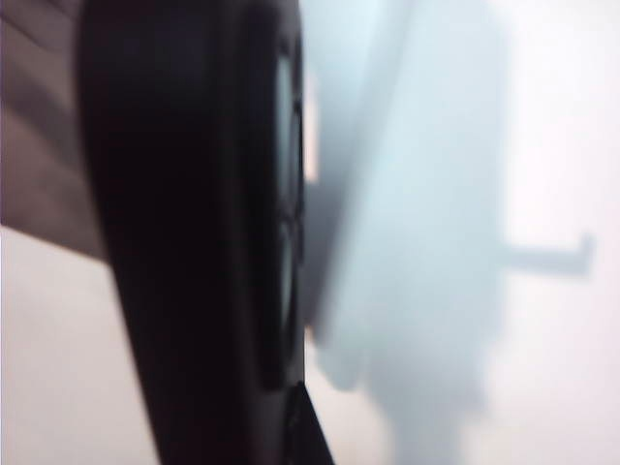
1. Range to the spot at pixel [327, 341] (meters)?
0.23 meters
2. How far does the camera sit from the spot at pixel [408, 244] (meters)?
0.21 meters
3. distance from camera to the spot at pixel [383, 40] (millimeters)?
184 millimeters
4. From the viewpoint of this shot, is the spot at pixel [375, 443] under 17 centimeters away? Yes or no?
No
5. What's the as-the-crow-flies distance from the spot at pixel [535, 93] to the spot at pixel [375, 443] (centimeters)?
18 centimeters
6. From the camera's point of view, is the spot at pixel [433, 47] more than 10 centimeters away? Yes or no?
Yes
